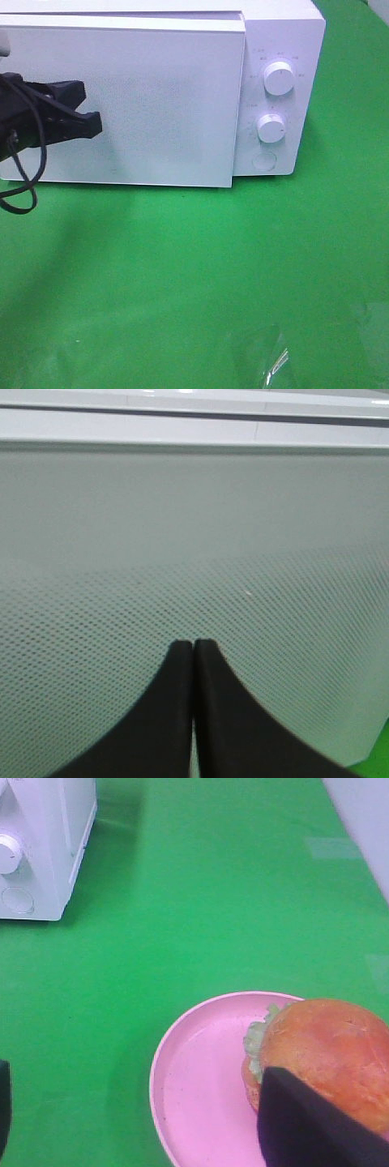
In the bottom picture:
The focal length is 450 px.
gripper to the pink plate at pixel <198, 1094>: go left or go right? Right.
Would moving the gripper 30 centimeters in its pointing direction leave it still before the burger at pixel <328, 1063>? No.
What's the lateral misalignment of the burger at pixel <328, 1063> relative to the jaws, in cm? Right by 12.5 centimeters.
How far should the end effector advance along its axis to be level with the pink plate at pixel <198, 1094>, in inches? Around 8.6 inches.
